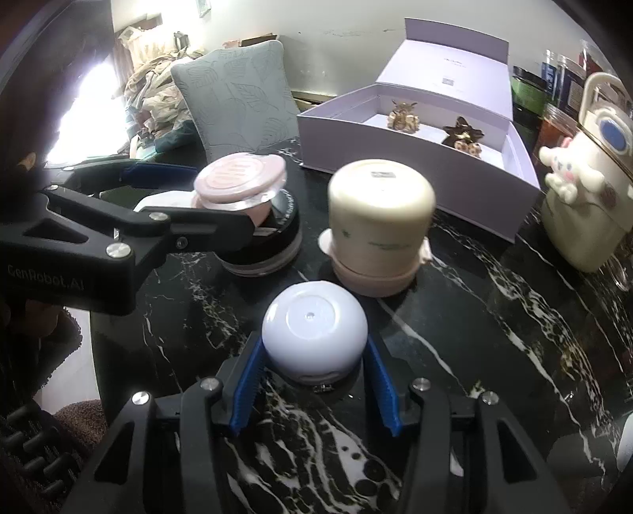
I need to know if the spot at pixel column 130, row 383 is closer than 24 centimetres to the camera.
Yes.

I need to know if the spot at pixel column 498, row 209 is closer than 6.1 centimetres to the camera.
No.

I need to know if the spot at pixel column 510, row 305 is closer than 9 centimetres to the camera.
No.

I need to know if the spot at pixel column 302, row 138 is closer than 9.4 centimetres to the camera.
No.

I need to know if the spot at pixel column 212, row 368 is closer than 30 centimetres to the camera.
Yes.

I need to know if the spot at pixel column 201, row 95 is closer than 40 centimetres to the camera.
No.

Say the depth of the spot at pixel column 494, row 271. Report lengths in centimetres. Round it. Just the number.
15

